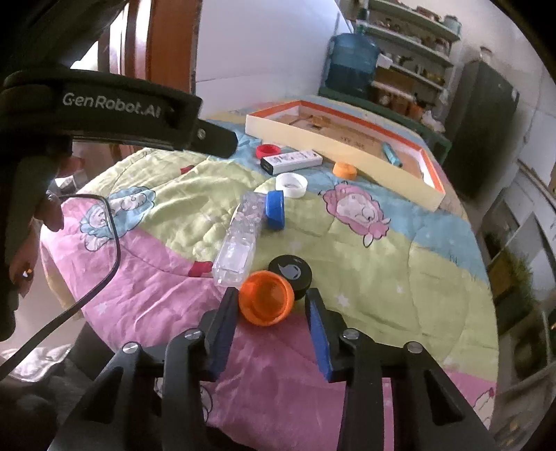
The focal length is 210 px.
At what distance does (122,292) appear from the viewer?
113mm

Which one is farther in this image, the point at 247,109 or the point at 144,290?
the point at 247,109

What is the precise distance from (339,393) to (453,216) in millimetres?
305

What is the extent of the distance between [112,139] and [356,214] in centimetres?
20.2

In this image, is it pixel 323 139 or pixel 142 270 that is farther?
pixel 323 139

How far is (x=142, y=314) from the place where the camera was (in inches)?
4.21

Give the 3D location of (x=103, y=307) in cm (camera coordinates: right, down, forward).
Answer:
(-11.3, 4.6, 10.3)

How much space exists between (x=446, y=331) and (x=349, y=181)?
192mm

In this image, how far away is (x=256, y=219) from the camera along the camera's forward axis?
5.92 inches

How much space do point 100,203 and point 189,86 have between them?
0.243 meters

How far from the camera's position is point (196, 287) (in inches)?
5.04

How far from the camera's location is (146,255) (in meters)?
0.138

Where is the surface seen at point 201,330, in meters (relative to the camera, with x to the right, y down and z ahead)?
(-0.030, 0.038, 0.078)

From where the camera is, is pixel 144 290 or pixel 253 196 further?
pixel 253 196

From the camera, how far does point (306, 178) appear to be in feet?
0.757

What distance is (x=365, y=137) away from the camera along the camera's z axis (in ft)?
1.257

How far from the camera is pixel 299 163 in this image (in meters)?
0.239
